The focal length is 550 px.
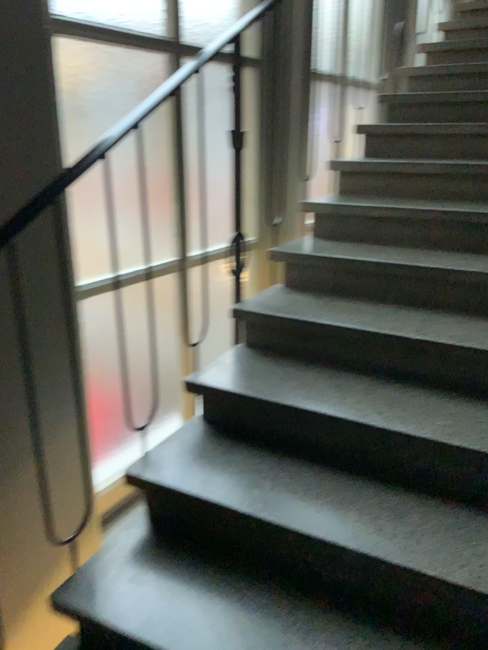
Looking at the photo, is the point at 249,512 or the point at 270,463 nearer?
the point at 249,512

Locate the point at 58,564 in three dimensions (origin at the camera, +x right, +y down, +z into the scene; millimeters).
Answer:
(-567, 731, 1699)

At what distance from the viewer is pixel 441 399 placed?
1672 mm

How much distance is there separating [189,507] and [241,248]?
1.14 meters

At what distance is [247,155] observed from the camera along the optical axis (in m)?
2.76

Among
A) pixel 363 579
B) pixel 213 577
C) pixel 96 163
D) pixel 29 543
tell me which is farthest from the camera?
pixel 96 163

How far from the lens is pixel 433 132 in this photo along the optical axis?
8.90ft

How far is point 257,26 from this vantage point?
2.53 m

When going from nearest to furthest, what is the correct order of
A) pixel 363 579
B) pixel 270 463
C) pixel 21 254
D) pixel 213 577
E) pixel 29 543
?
pixel 363 579 → pixel 213 577 → pixel 21 254 → pixel 270 463 → pixel 29 543

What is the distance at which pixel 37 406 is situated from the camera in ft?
5.41

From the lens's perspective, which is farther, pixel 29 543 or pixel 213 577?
pixel 29 543

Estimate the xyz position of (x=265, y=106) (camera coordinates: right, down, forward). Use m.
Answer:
(0.09, -0.95, 2.38)

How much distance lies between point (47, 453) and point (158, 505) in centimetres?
44

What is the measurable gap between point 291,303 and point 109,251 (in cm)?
72

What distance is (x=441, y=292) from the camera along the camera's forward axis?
193 cm

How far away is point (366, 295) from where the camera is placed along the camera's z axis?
2.06 m

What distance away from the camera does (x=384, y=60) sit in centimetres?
327

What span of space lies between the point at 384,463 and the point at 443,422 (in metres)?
0.20

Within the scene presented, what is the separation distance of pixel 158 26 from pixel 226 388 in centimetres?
149

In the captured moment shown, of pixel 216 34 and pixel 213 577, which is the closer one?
pixel 213 577

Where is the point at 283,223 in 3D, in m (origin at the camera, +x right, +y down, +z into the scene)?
(0.19, -0.50, 2.69)

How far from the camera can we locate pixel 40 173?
1.51 meters

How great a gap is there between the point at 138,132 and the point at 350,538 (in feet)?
5.45
